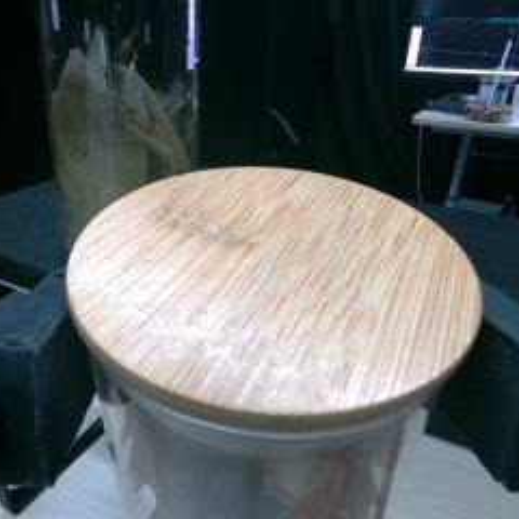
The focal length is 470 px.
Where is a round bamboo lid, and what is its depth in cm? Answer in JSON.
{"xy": [275, 295], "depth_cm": 6.0}
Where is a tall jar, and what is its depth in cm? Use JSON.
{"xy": [120, 44], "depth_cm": 16.8}
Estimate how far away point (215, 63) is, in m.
1.584
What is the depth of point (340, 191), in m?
0.082
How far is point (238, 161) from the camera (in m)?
1.682
